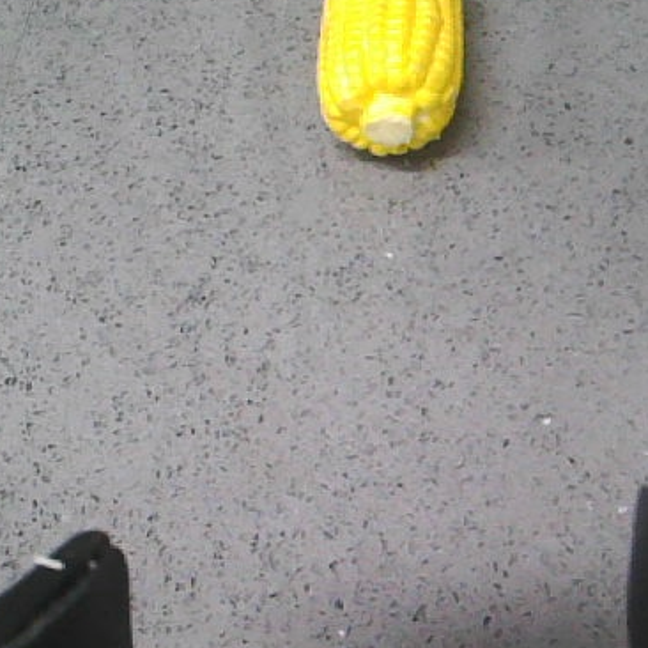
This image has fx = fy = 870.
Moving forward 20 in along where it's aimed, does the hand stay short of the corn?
nope

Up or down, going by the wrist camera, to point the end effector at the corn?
up

